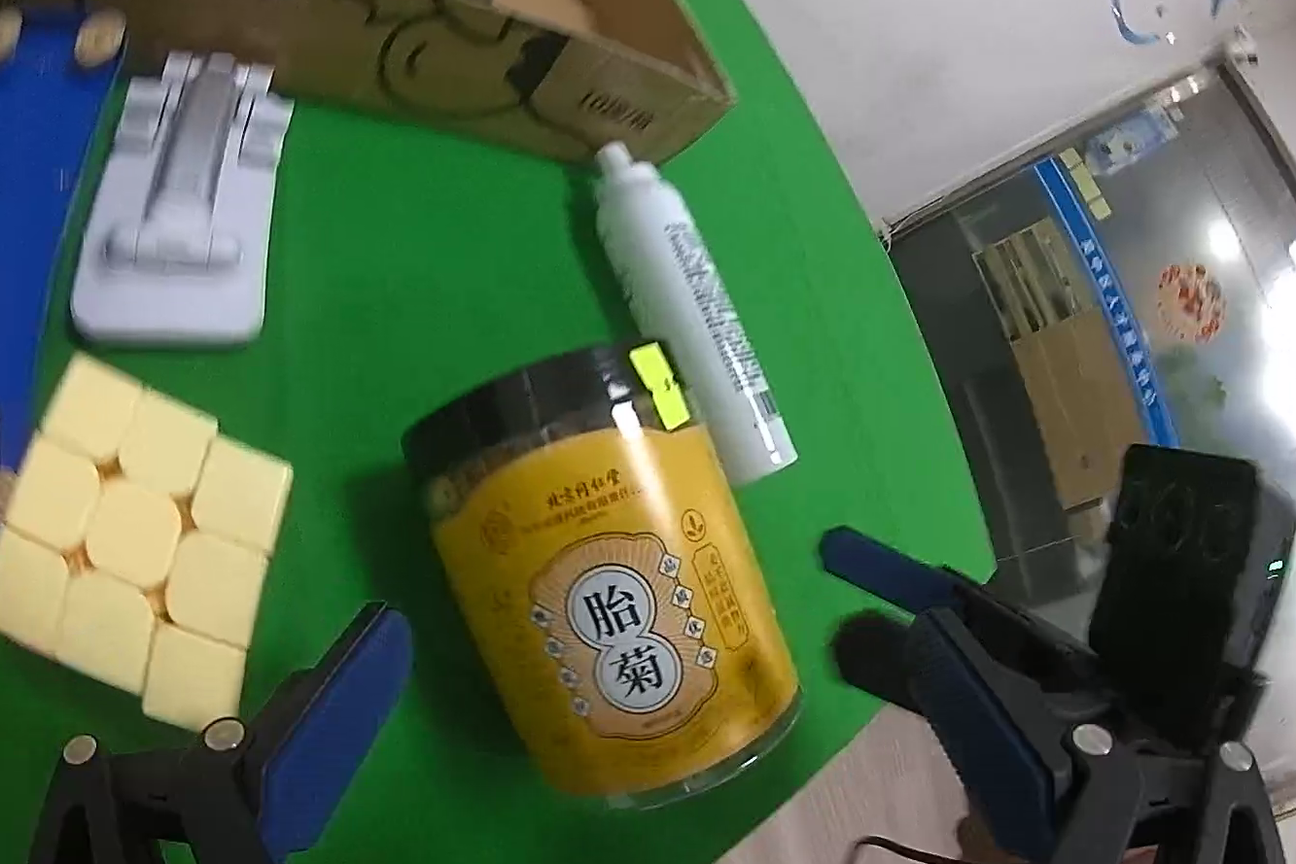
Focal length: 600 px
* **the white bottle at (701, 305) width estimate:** 0.043 m
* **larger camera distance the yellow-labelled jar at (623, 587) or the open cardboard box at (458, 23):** The open cardboard box
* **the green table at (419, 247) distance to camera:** 0.216 m
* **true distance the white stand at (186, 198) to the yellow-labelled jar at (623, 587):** 0.169 m
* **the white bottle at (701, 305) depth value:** 0.254 m
